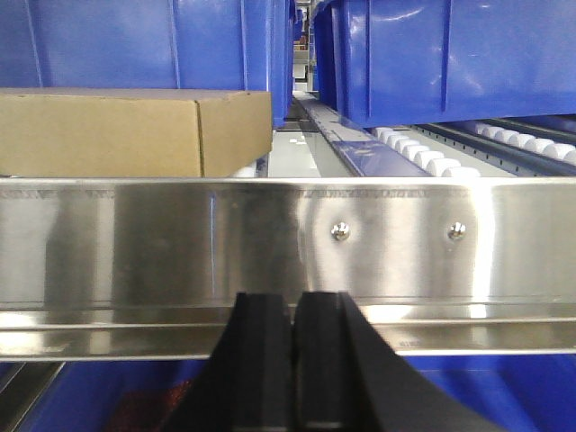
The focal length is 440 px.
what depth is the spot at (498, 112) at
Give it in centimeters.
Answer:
The camera is 60.2 centimeters from the spot at (498, 112).
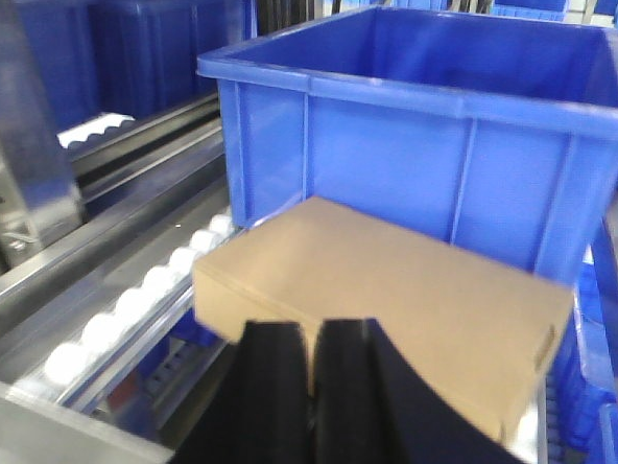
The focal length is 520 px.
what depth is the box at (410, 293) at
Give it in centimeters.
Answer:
The camera is 35.2 centimeters from the box at (410, 293).
